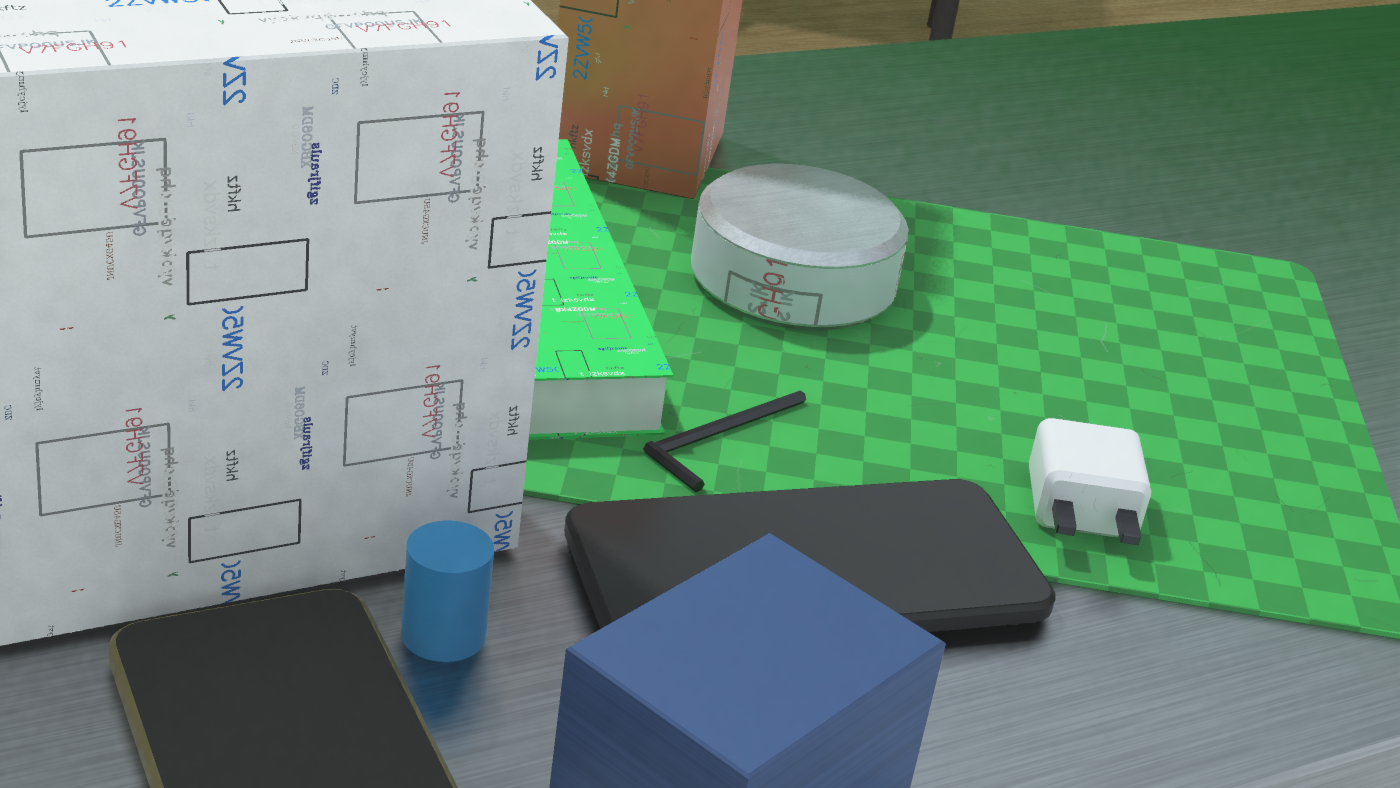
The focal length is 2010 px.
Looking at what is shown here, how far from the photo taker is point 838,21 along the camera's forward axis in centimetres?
291.6

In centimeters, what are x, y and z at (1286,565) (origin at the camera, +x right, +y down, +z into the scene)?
(20.3, 5.9, 69.5)

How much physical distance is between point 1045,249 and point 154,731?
47.5 centimetres

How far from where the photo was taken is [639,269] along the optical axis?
817 mm

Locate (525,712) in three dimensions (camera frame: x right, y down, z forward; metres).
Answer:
(-0.051, 0.093, 0.584)

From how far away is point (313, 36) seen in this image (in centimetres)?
53.1

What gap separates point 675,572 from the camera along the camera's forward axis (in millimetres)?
633

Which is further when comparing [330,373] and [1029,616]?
[1029,616]

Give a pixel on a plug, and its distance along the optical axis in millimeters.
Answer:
(1089, 479), 683 millimeters

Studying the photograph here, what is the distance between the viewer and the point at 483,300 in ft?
1.93

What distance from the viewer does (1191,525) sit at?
70.9 centimetres

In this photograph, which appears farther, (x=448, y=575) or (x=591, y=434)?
(x=591, y=434)

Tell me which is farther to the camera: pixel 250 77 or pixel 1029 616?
pixel 1029 616

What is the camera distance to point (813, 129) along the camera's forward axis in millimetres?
962

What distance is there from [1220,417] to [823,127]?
27.4 cm

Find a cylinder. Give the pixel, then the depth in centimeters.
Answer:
(446, 590), 58.4 centimeters

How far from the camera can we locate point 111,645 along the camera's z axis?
0.57 m

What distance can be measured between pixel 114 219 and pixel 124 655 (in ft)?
0.42

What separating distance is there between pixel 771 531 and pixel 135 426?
210 millimetres
